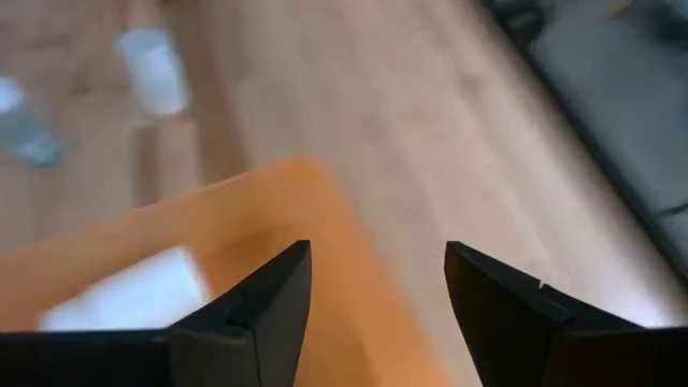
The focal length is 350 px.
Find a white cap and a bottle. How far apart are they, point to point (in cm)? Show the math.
White cap: pixel (13, 96), depth ~ 20.4 cm
Bottle: pixel (146, 46), depth ~ 23.7 cm
Difference across the image ~ 7.3 cm
Depth difference = 23.7 - 20.4 = 3.3 cm
Straight-line distance = sqrt(difference across the image**2 + depth difference**2) = sqrt(7.3**2 + 3.3**2) = 8.0 cm
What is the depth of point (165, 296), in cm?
18.0
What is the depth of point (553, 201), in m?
0.314
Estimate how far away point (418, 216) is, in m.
0.280
